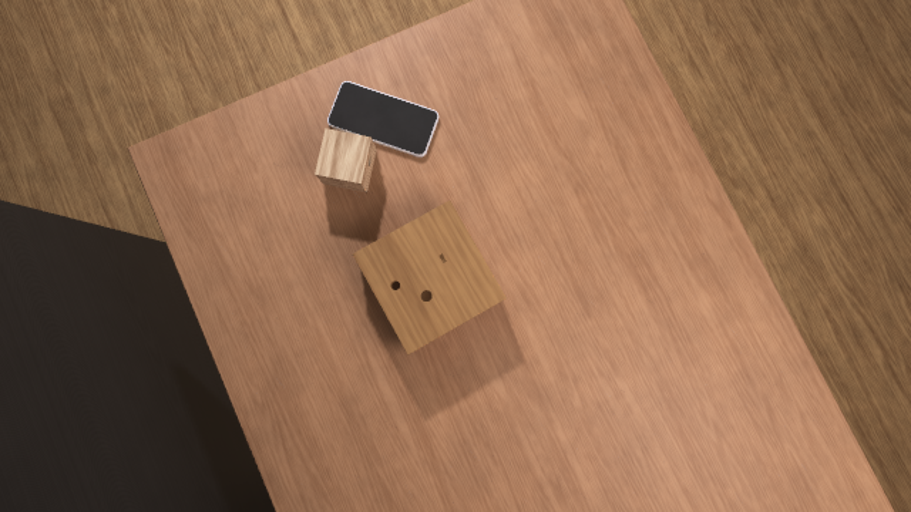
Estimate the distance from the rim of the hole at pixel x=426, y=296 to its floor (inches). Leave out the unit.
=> 0.4
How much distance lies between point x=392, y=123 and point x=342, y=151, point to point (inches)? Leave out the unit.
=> 3.7
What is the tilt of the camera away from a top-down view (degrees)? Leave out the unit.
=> 7
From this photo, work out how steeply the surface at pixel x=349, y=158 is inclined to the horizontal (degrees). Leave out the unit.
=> 0
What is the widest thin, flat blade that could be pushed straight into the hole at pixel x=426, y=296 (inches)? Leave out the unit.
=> 0.6
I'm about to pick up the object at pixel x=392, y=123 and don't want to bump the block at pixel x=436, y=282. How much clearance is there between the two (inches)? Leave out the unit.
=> 3.3
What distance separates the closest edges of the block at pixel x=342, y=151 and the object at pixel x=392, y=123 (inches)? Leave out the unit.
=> 0.3
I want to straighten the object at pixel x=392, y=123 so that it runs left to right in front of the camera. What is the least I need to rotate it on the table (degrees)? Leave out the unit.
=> 19
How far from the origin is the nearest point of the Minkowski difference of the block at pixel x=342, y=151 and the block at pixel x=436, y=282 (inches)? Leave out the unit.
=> 3.0
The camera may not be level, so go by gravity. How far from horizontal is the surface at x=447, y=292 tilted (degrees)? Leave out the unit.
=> 0
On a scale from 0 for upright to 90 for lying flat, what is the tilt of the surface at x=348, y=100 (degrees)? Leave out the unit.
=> 90
